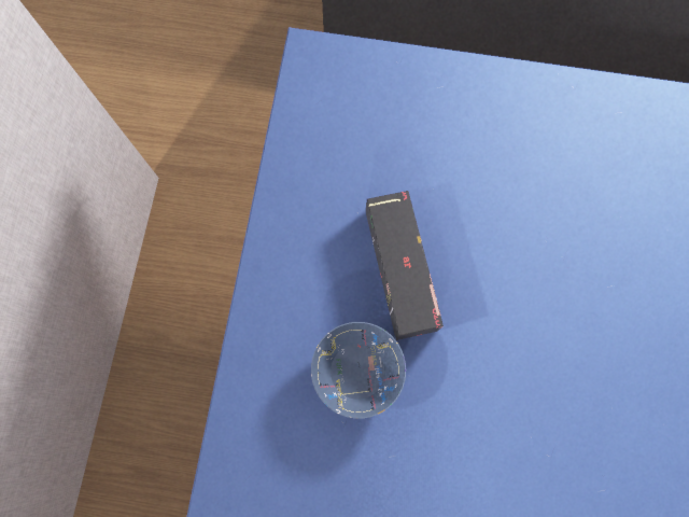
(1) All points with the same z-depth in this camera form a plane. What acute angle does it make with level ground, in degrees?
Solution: about 14°
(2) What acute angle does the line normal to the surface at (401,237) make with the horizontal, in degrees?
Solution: about 90°
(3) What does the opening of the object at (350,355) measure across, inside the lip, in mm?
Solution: about 87 mm
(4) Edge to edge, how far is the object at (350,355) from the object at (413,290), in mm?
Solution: about 5 mm
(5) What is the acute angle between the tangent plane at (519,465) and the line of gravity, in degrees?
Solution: about 90°
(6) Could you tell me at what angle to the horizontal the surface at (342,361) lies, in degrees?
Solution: about 0°
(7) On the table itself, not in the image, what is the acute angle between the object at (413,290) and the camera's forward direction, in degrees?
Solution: about 13°
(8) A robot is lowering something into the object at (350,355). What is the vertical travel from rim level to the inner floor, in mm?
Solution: about 33 mm
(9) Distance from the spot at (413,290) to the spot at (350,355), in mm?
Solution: about 92 mm
